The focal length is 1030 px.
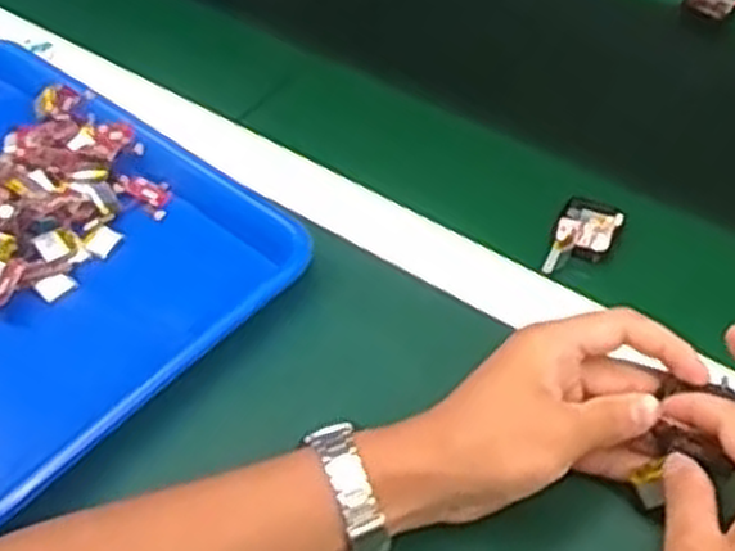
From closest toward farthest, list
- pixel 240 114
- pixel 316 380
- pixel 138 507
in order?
pixel 138 507 → pixel 316 380 → pixel 240 114

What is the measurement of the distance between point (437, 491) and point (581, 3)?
1090 millimetres

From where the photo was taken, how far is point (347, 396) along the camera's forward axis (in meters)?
0.59

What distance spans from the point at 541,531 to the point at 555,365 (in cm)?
8.1

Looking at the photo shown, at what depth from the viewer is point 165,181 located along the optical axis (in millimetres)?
643

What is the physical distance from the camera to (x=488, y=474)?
1.468ft

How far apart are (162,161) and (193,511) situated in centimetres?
27.9

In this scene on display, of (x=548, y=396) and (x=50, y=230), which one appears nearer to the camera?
(x=548, y=396)

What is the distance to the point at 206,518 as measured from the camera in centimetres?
43.1

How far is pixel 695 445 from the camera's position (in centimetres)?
46.5

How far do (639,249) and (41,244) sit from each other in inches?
13.96

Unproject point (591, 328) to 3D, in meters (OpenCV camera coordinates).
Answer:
(0.100, 0.023, 0.462)

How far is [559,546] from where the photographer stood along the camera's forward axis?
1.570ft

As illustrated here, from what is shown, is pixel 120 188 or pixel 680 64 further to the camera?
pixel 680 64

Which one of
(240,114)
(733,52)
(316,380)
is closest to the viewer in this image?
(316,380)

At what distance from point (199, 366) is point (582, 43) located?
1.04 m

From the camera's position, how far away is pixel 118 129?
0.64 metres

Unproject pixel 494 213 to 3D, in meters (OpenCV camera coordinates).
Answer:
(0.105, -0.052, 0.856)

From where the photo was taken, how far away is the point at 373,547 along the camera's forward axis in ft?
1.48

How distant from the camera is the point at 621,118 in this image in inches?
57.30

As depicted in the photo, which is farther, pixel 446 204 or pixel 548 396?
pixel 446 204

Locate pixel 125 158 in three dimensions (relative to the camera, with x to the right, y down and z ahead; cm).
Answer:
(-15.2, -7.3, 64.3)

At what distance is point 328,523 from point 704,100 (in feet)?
3.62
